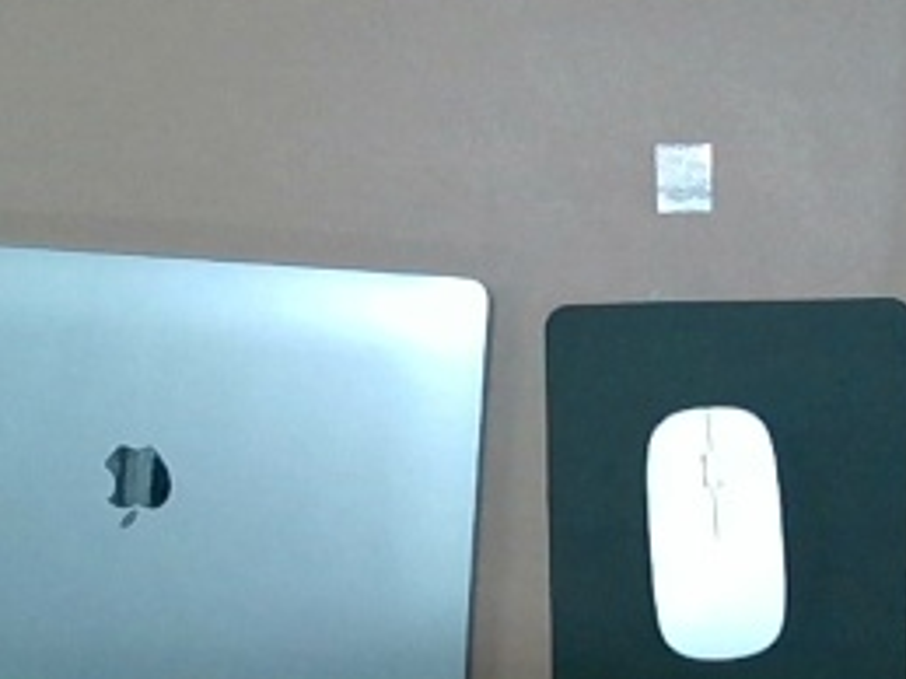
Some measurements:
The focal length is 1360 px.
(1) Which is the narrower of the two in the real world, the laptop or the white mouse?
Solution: white mouse
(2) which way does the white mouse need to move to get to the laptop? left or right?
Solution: left
